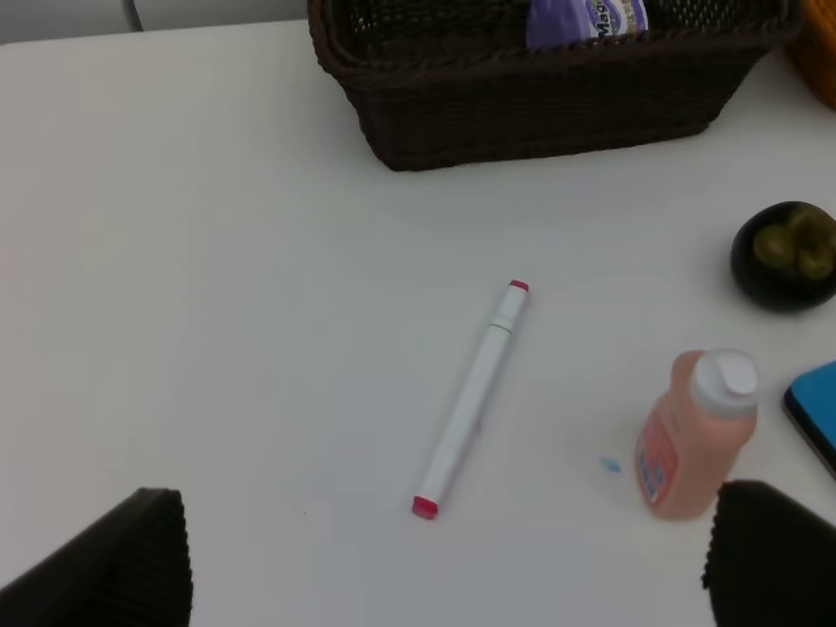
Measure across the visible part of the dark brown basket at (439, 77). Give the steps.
True size ≈ 24.9 cm
Edge pixels: (341, 84), (738, 84)
Size in pixels = 738 − 341 = 397 px
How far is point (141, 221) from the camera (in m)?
0.515
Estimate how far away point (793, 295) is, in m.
0.443
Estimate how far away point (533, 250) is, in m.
0.497
